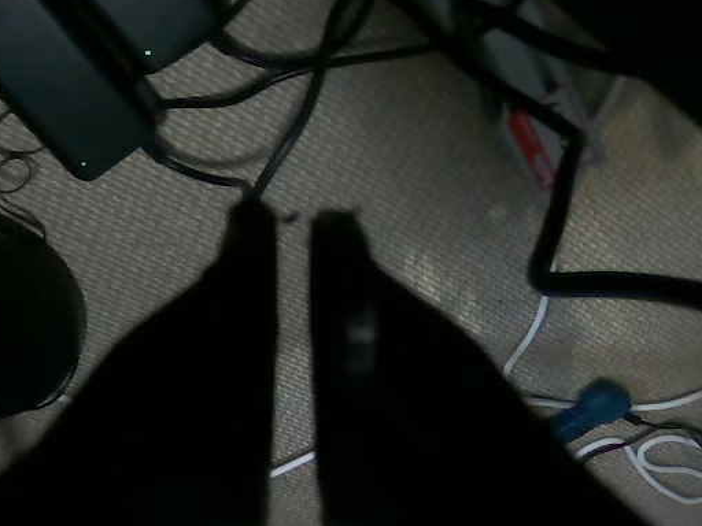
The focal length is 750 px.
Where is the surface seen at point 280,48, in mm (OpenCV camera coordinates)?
(-53, -157, 562)

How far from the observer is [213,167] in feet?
1.966

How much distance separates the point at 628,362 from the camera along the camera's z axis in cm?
80.2

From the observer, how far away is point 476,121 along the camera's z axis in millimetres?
622

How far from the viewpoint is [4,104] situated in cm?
53.1

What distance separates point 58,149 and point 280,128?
16.8cm

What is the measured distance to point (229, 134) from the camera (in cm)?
58.7

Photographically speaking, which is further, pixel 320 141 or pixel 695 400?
pixel 695 400

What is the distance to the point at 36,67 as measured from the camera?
50.0cm

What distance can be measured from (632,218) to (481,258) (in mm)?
142

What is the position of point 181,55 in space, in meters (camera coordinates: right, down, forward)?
(-0.120, -0.145, 0.531)

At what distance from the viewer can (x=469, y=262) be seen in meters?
0.694

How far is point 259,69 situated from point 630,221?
0.366m

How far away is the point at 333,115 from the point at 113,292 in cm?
24.2

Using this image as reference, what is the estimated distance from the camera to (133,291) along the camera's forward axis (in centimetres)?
64.1

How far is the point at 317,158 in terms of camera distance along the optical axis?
0.612 meters

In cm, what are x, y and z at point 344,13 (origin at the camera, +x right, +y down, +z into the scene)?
(-0.6, -18.0, 55.6)

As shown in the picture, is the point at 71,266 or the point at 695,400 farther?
the point at 695,400

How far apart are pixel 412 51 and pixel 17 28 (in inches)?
11.03

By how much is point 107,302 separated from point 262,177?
17.7cm
